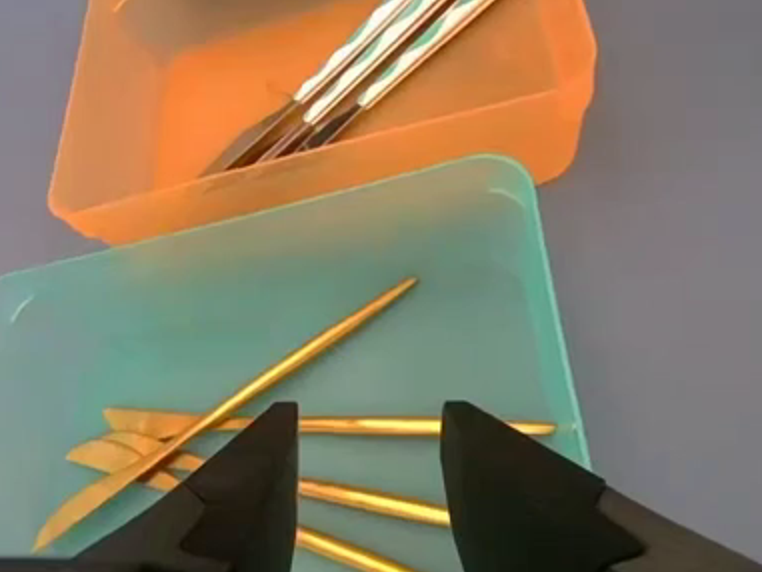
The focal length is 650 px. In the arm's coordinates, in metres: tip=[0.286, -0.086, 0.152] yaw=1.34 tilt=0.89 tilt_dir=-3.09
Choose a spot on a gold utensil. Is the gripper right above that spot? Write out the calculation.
Gold utensil: at (117, 457)
Spot straight below the gripper: (475, 555)
Gap right in the image ≈ -0.162 m
Gap up in the image ≈ 0.052 m
Image right, in the arm's axes = (cos(yaw), sin(yaw)) = (cos(1.34), sin(1.34)) = (0.229, 0.973)
Image up, in the arm's axes = (-sin(yaw), cos(yaw)) = (-0.973, 0.229)
Move = gap right * image right + gap up * image up = -0.162 * (0.229, 0.973) + 0.052 * (-0.973, 0.229) = (-0.088, -0.146) m
Target = tip + move = (0.286, -0.086) + (-0.088, -0.146) = (0.198, -0.232) m
Length of the move = sqrt((-0.088)^2 + (-0.146)^2) = 0.170 m
Lined up (within 0.02 m)? 0.170 >= 0.02, so no
